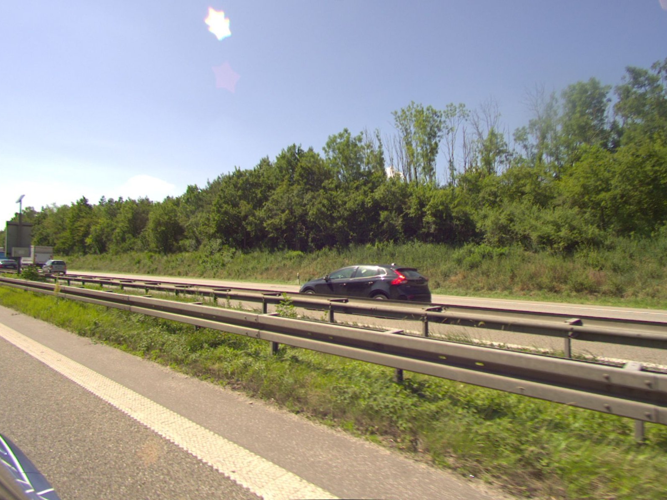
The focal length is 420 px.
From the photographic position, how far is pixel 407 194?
1462 inches

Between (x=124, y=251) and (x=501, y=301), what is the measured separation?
8092cm

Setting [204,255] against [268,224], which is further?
[204,255]

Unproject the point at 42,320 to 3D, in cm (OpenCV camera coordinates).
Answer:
(-690, 162, 999)

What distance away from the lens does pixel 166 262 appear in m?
58.1

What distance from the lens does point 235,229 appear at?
55041 millimetres

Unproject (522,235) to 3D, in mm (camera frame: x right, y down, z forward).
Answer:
(12800, -988, 27906)

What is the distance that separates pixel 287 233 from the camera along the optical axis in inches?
1802

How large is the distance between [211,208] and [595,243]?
51926 millimetres

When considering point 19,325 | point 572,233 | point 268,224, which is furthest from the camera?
point 268,224

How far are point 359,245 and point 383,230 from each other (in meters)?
2.73

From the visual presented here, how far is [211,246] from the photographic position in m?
54.3

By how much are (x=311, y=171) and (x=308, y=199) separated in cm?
684

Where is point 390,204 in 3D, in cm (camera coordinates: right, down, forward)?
(521, -405, 3813)

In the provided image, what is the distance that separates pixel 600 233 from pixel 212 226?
44.4 metres

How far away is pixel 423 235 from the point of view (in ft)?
114

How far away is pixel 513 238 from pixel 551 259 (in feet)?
18.4

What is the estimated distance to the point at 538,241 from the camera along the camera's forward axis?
26.5 m

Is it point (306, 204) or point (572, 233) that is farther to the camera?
point (306, 204)

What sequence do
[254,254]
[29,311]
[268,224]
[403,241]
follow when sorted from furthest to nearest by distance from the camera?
1. [254,254]
2. [268,224]
3. [403,241]
4. [29,311]

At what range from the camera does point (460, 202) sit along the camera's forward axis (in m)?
32.4

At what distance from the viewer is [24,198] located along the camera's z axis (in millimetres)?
20629

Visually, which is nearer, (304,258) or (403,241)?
(403,241)
